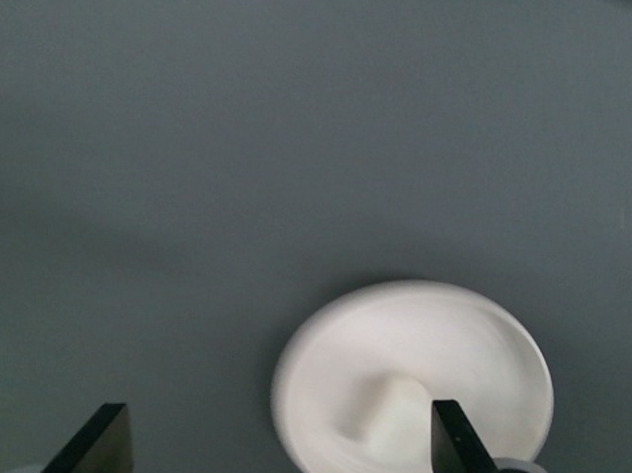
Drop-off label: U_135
What is the direct line distance between the plate at column 470, row 355 and the point at column 381, row 415? (in m) Return JSON.
=> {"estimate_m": 0.08}
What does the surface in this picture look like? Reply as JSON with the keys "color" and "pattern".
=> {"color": "dark grey", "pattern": "plain"}
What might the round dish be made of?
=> Possibly ceramic or plastic
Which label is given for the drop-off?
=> U_135
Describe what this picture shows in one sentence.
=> A round white dish with a pale, rounded object in it sits on a plain dark grey surface, with the dark tips of a gripper at the bottom edge.
